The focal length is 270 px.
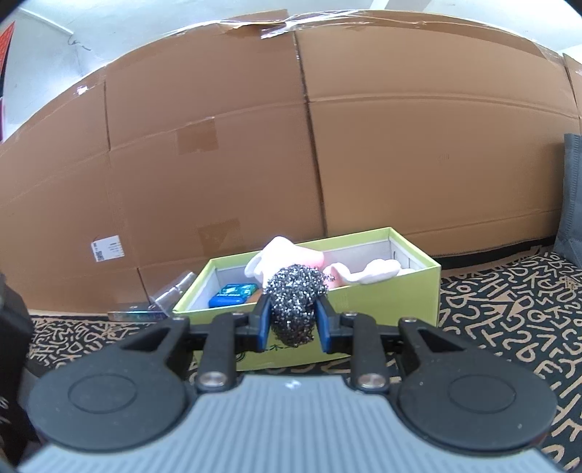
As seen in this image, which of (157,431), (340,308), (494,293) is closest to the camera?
(157,431)

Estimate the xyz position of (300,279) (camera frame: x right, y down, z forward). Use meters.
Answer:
(0.004, 0.022, 0.141)

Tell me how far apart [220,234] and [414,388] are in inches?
15.34

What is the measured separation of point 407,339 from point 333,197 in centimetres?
32.7

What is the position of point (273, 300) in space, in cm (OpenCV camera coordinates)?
(-1.0, 3.1, 13.2)

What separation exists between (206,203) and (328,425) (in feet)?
1.284

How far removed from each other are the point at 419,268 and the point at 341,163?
185 mm

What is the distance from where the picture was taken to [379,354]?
6.7cm

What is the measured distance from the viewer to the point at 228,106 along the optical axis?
0.357 meters

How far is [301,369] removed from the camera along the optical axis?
26.4 centimetres

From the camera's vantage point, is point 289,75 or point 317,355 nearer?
point 317,355

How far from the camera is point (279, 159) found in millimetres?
382

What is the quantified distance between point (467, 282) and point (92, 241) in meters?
0.655

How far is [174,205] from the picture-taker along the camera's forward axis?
39.6 centimetres

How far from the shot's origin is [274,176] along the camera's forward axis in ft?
1.277

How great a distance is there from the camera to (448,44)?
1.009 ft

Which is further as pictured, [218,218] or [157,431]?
[218,218]

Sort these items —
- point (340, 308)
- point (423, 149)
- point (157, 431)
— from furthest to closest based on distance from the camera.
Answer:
point (423, 149)
point (340, 308)
point (157, 431)

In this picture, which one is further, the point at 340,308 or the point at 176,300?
the point at 176,300

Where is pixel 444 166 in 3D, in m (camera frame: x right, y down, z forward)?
(0.236, -0.112, 0.365)

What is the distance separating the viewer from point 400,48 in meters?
0.320

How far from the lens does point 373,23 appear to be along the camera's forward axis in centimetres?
31.3

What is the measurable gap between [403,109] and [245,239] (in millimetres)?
314
